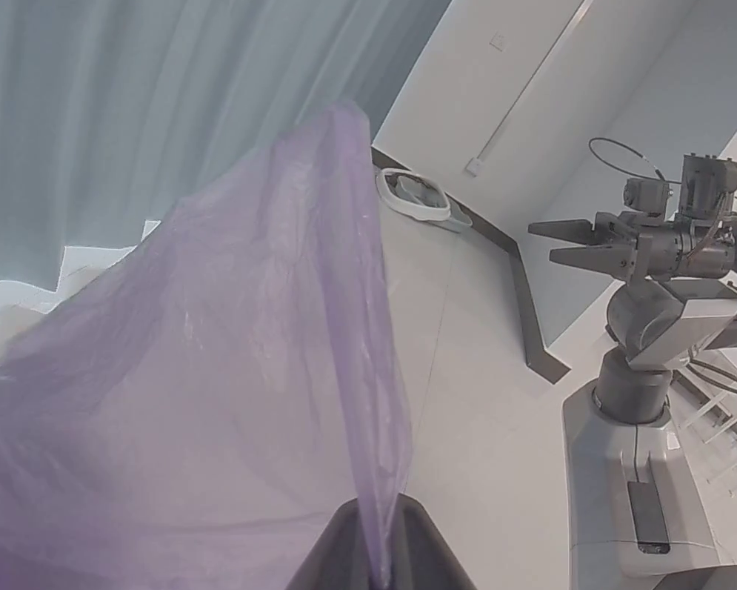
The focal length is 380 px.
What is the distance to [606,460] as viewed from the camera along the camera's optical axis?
0.344 meters

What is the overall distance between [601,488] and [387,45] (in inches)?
60.58

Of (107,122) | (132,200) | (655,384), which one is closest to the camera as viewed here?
(655,384)

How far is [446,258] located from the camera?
5.397 feet

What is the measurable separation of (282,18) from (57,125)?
1.697 feet

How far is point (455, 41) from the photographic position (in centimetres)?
170.4

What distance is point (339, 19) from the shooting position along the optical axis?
0.915 m

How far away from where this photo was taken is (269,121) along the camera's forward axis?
3.224ft

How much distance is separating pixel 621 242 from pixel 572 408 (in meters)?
0.228

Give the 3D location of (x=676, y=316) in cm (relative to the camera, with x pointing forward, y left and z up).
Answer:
(30.1, -29.2, -1.9)

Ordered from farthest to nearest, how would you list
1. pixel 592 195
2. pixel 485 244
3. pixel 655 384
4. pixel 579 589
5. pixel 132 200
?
pixel 485 244 → pixel 592 195 → pixel 132 200 → pixel 655 384 → pixel 579 589

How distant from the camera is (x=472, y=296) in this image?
147.6 centimetres

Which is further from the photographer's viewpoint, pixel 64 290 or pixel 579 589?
pixel 64 290

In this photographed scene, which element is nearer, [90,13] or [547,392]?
[90,13]

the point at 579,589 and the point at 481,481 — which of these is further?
the point at 481,481

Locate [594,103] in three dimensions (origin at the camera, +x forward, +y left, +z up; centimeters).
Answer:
(169.7, -118.0, 101.0)

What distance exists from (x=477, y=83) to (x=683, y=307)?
188.2 centimetres

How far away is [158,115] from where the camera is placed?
0.643m

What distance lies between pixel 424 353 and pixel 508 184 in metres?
1.409

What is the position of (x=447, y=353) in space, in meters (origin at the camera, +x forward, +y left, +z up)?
(1.100, -0.233, -0.173)

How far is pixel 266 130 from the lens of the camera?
0.998 meters

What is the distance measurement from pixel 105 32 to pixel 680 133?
1635 mm

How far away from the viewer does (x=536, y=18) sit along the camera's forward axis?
5.117ft
